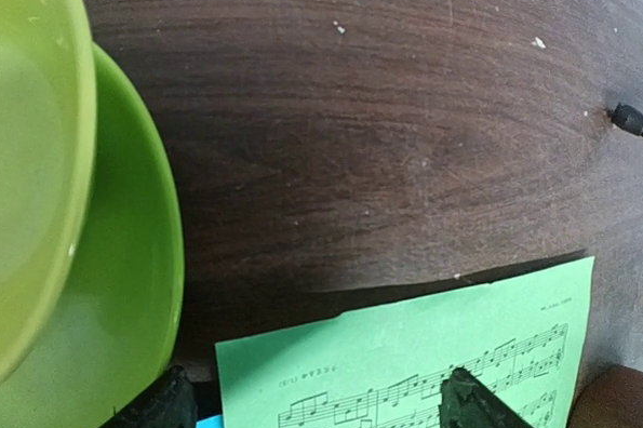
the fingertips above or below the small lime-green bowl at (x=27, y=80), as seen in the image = below
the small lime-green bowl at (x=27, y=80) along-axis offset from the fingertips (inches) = 1
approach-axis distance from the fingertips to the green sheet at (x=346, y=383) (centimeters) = 2
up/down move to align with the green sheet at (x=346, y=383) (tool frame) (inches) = down by 1
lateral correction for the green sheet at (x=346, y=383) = right
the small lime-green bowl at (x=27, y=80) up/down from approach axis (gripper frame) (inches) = up by 3
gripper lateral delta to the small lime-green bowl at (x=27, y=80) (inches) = left by 3
